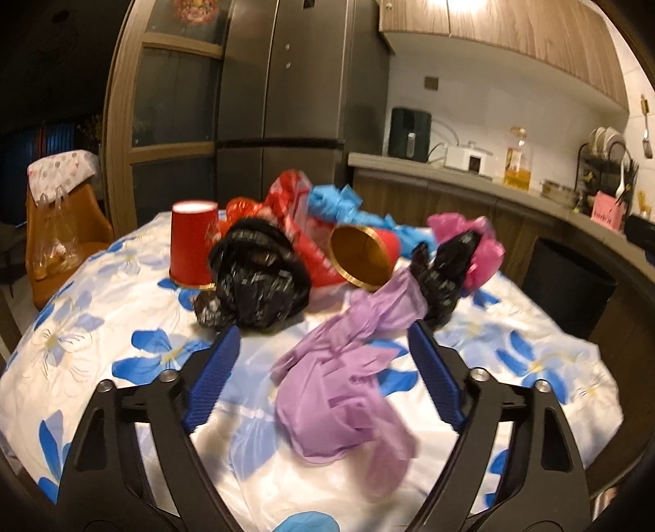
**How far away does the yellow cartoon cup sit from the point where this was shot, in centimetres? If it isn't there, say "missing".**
missing

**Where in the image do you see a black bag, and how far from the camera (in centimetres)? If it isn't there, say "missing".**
[254, 282], 18.9 cm

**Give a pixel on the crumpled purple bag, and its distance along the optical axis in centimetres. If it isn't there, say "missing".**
[339, 385], 12.8 cm

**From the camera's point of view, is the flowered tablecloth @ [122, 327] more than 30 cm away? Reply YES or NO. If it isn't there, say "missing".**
NO.

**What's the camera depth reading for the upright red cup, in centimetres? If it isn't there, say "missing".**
Approx. 23.1 cm.

